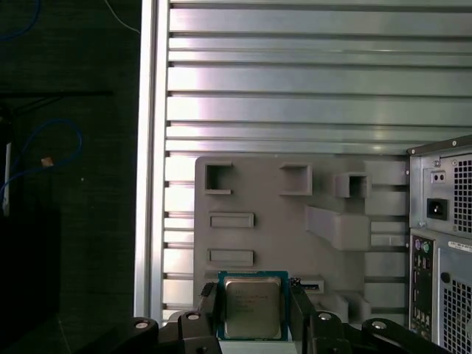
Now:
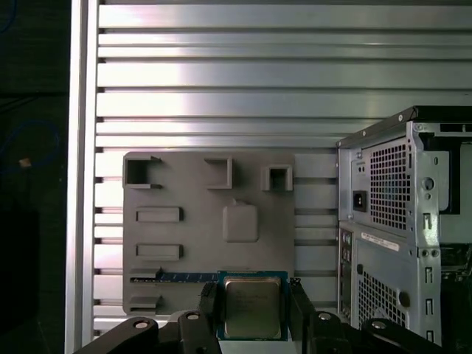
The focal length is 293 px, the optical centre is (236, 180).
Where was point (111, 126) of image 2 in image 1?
[181, 130]
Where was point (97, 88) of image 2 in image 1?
[167, 92]
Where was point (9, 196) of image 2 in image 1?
[30, 195]
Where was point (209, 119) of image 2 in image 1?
[280, 124]
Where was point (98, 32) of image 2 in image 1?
[168, 36]
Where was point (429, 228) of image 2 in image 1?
out of view
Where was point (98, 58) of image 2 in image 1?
[168, 62]
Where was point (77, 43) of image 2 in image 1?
[147, 46]
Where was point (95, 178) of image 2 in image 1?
[164, 182]
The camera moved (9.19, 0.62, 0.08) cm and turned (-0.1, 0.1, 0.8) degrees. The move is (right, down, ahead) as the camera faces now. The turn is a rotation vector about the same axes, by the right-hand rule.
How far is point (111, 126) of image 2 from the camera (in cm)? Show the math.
Match in image 1: (181, 130)
Lens distortion: small
Corrected for the turn = (181, 130) rotated by (0.1, -0.1, -0.8) degrees = (180, 130)
Shift in x = 180 - 111 = 69 px
Pixels from centre = 180 - 236 = -56 px
Depth = (focal length × move right - pixels from centre × move ahead) / shift = (293 × 9.19 - (-56) × 0.08) / 69 = (2692.67 - (-4.48)) / 69 = 2697.15 / 69 = 39.1 cm
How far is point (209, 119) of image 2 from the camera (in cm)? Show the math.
Match in image 1: (280, 124)
Lens distortion: small
Corrected for the turn = (280, 124) rotated by (0.1, -0.1, -0.8) degrees = (279, 123)
Shift in x = 279 - 209 = 70 px
Pixels from centre = 279 - 236 = 43 px
Depth = (focal length × move right - pixels from centre × move ahead) / shift = (293 × 9.19 - 43 × 0.08) / 70 = (2692.67 - 3.44) / 70 = 2689.23 / 70 = 38.4 cm
